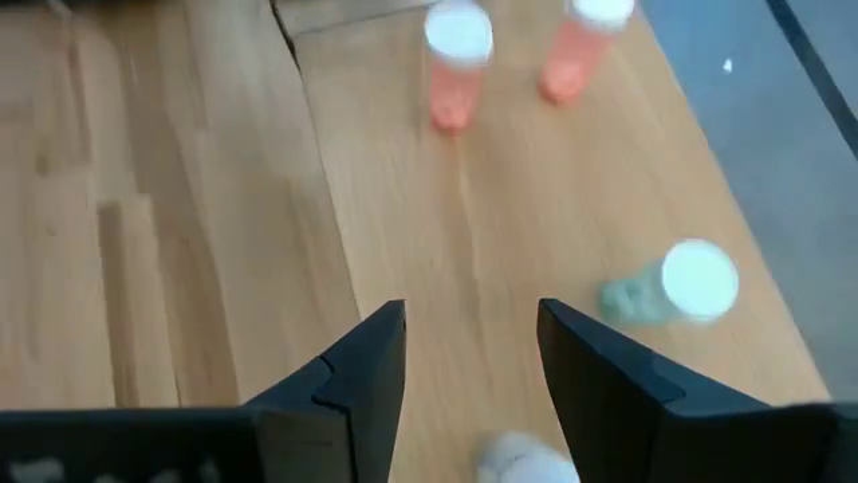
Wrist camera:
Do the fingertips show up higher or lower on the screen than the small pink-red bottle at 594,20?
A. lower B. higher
A. lower
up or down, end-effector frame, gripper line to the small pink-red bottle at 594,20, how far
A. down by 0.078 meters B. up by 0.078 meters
B. up by 0.078 meters
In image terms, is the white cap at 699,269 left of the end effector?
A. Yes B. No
B. No
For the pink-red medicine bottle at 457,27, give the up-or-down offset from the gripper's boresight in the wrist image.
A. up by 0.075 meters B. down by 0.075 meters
A. up by 0.075 meters
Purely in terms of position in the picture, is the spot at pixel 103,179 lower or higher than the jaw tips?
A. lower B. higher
B. higher
